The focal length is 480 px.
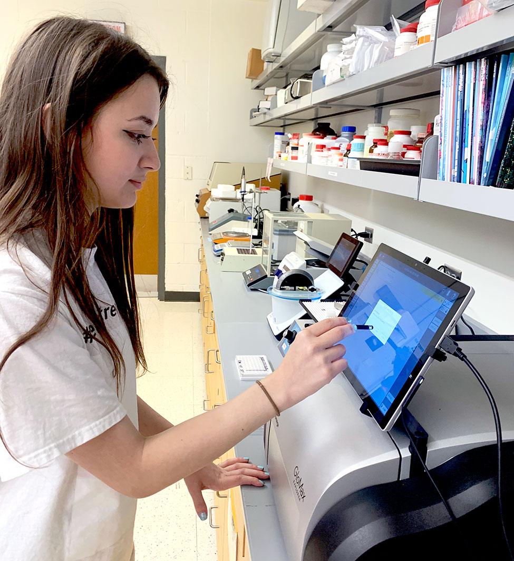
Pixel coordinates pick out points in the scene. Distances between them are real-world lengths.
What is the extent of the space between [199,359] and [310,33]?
2.32 metres

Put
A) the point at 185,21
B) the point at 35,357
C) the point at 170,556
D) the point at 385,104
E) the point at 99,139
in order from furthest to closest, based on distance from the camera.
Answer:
the point at 185,21
the point at 385,104
the point at 170,556
the point at 99,139
the point at 35,357

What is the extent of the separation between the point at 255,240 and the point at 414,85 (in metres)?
1.61

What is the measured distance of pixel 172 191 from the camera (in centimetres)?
443

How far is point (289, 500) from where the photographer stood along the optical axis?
0.77 meters

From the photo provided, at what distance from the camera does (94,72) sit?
73 centimetres

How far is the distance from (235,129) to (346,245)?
2.74m

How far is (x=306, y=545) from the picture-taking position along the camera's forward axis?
68 cm

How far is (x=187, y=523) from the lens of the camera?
202 cm

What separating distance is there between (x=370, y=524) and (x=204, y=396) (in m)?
2.48

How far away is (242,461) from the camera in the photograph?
1.00 m

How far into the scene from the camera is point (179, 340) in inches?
153

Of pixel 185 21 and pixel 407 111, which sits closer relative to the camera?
pixel 407 111

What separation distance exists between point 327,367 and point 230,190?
121 inches

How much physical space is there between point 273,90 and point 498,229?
241 centimetres

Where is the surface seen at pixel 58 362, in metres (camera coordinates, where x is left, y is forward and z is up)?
(0.27, 0.66, -0.11)

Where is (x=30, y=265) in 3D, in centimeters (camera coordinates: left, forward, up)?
(32, 69, 2)

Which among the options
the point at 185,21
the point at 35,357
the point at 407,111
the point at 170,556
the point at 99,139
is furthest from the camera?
the point at 185,21

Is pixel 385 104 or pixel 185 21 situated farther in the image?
pixel 185 21

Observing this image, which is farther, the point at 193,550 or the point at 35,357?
the point at 193,550

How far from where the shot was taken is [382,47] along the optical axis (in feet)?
4.56

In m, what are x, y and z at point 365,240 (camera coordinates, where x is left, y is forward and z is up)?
(-0.53, 2.35, 0.20)

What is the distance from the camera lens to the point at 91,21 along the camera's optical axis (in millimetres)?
806
